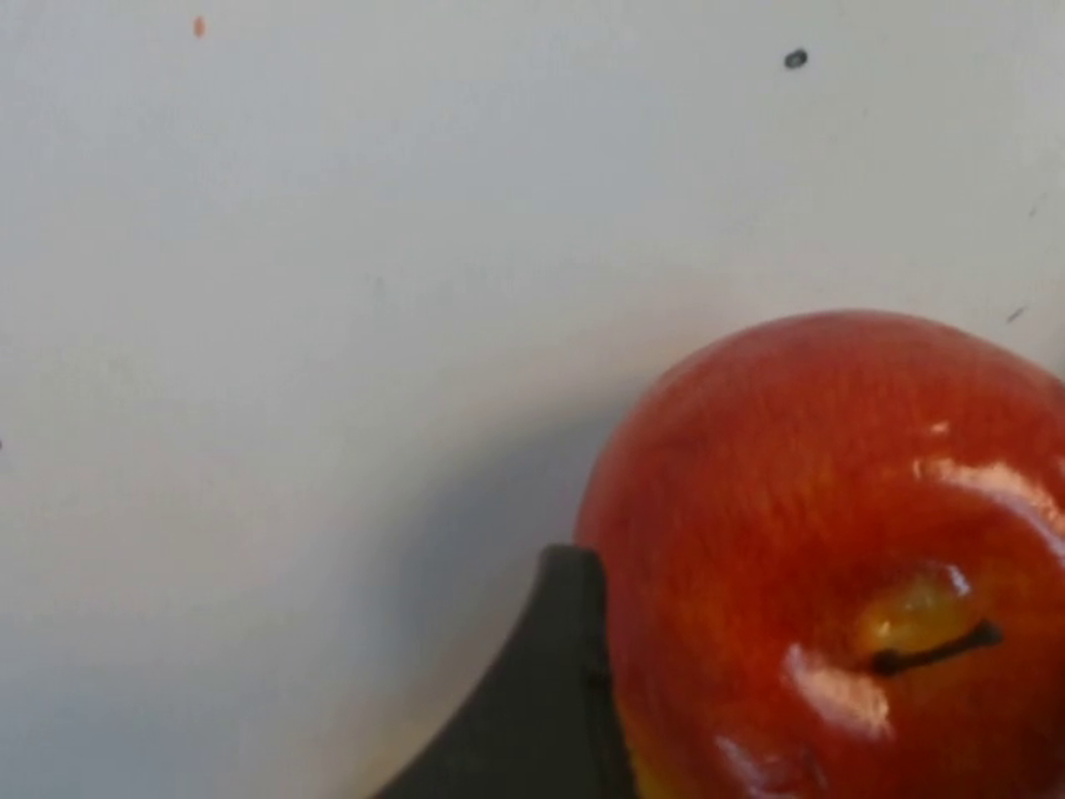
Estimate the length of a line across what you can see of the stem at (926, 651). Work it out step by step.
Real span: about 1.5 cm
Endpoints: (873, 667), (1000, 629)
Span in the image = sqrt((1000 - 873)^2 + (667 - 629)^2) = 133 px
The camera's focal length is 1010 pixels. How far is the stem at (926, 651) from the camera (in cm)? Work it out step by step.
Depth = focal length * real span / span in the image = 1010 * 1.5 / 133 = 11.4 cm
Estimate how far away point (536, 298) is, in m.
0.20
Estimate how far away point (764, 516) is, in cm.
12.2
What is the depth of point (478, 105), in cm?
19.8
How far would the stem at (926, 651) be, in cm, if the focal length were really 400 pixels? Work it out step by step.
Depth = focal length * real span / span in the image = 400 * 1.5 / 133 = 4.5 cm
